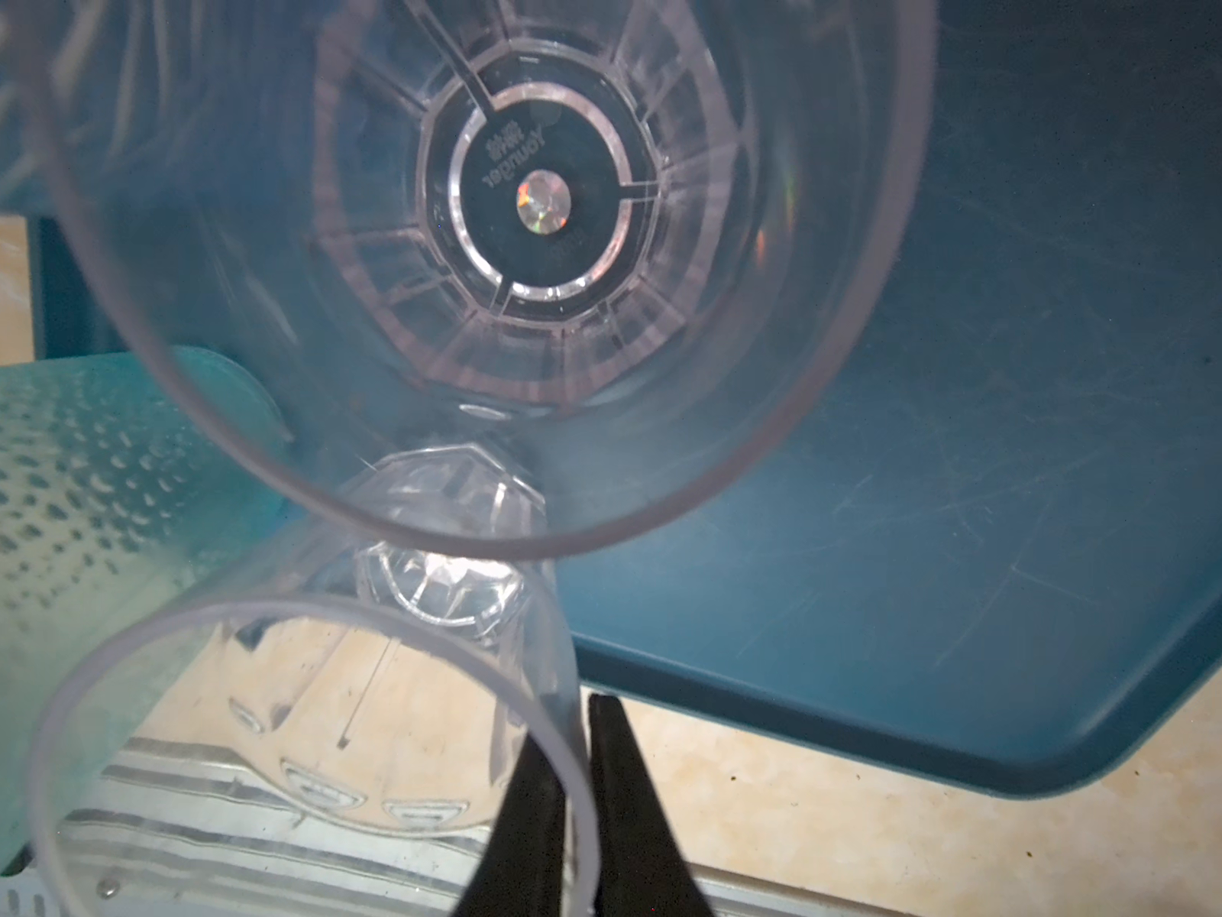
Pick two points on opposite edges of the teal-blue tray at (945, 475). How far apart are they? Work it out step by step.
Physical size ≈ 21.2 cm
Opposite edges: (930, 136), (930, 779)
Size in pixels = 779 − 136 = 643 px
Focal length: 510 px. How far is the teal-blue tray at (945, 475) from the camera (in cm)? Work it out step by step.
Depth = focal length × physical size / size in pixels = 510 × 21.2 / 643 = 16.8 cm
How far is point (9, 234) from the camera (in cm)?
13.8
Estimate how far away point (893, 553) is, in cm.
17.1
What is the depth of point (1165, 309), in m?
0.144
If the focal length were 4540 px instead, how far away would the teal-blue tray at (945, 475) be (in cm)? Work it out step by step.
Depth = focal length × physical size / size in pixels = 4540 × 21.2 / 643 = 149.7 cm
